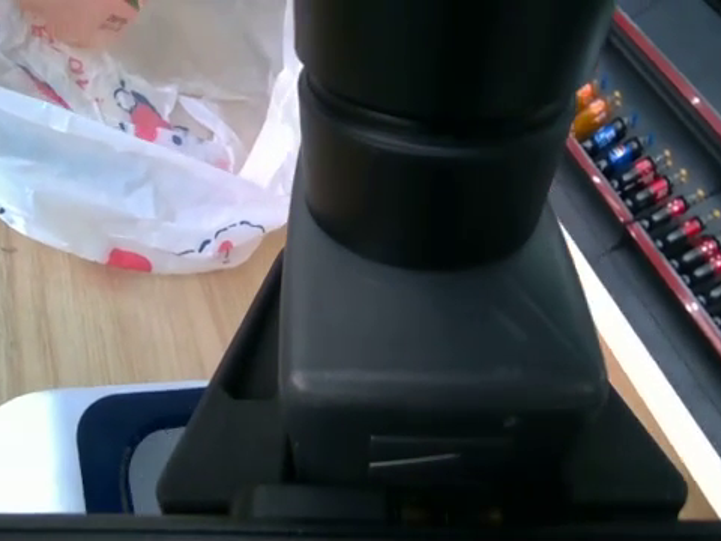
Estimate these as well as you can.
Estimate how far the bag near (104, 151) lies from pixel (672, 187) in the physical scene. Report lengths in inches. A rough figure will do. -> They're about 69 in apart.
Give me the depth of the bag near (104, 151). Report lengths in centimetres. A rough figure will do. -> I'd say 20 cm.
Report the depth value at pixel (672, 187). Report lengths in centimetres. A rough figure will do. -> It's about 156 cm away.
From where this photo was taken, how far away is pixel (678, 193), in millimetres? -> It's roughly 1572 mm from the lens.
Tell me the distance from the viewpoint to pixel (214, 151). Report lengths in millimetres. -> Pixel (214, 151) sits about 340 mm away.
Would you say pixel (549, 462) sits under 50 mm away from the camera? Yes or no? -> No.
